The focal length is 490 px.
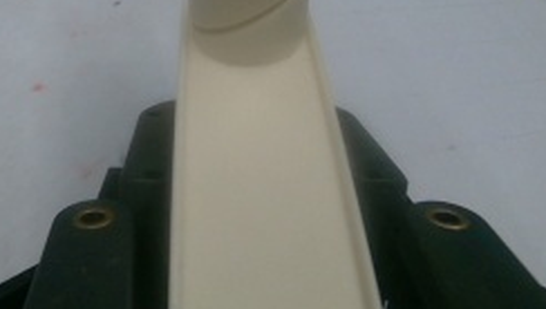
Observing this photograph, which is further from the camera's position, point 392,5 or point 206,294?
point 392,5

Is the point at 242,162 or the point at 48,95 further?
the point at 48,95

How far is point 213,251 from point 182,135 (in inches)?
0.89

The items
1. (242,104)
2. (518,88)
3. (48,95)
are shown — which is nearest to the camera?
(242,104)

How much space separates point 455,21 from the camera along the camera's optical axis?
0.278 metres

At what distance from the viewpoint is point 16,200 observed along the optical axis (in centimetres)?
14.8

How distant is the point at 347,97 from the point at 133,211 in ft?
0.507

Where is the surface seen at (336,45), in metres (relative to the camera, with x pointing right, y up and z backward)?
(0.030, 0.053, -0.239)

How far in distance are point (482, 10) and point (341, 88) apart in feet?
0.412

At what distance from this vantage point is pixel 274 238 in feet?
0.250

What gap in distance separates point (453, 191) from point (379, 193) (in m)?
0.127

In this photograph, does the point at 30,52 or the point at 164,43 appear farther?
the point at 164,43

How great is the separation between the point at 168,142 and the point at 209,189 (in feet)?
0.052

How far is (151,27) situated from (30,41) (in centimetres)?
5.3

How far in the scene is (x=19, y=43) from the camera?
0.611 ft

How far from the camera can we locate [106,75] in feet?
0.619

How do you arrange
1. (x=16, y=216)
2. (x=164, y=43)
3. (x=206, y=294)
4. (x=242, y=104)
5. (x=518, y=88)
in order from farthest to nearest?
(x=518, y=88) > (x=164, y=43) > (x=16, y=216) > (x=242, y=104) > (x=206, y=294)

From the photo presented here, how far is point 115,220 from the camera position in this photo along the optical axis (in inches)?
2.76

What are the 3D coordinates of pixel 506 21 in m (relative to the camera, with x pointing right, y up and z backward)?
(0.130, 0.076, -0.291)

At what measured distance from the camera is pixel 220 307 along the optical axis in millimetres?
69

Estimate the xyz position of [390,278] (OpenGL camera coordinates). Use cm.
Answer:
(1.7, -1.9, -7.8)

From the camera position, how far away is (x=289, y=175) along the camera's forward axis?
0.083 metres

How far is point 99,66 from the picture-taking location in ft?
0.626
